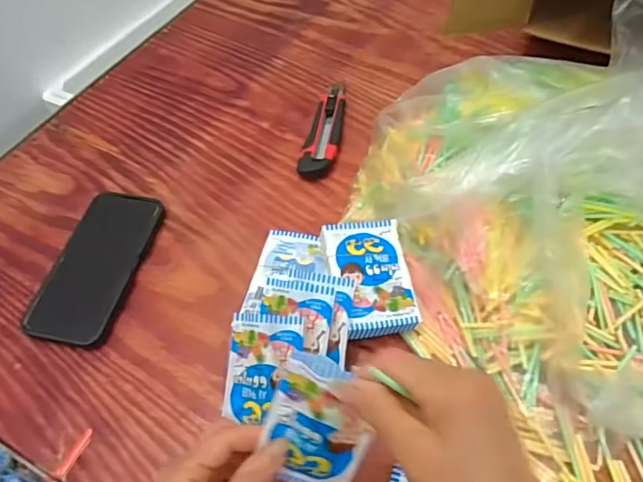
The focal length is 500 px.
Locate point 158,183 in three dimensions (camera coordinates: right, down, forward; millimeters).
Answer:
(-184, -65, 565)

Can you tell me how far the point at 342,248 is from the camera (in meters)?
0.45

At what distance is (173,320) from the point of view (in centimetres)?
46.3

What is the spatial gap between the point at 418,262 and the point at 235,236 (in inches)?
7.37

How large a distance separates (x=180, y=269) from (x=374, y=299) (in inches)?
7.75

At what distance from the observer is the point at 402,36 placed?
71.9 cm

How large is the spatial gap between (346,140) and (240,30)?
0.905 ft

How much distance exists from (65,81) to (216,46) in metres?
0.35

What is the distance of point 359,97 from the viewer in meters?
0.63

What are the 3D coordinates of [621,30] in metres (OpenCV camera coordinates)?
(0.235, -0.164, 0.391)

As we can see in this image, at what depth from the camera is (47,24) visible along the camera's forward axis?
0.84 metres

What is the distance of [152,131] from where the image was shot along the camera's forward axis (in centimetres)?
61.4

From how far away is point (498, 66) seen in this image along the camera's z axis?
540 millimetres

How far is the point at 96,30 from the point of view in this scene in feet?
3.05

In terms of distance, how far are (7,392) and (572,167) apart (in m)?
0.53

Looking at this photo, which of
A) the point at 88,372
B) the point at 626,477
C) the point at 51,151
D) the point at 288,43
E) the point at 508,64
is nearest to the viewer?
the point at 626,477

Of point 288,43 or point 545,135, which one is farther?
point 288,43

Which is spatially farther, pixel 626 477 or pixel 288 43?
pixel 288 43

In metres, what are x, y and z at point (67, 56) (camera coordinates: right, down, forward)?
(-0.454, -0.329, 0.894)

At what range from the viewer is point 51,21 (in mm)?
839

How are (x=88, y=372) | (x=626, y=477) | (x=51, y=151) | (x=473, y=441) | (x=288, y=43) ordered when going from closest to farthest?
(x=473, y=441) → (x=626, y=477) → (x=88, y=372) → (x=51, y=151) → (x=288, y=43)

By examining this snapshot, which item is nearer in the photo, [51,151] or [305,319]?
[305,319]

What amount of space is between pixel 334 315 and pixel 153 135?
1.137ft
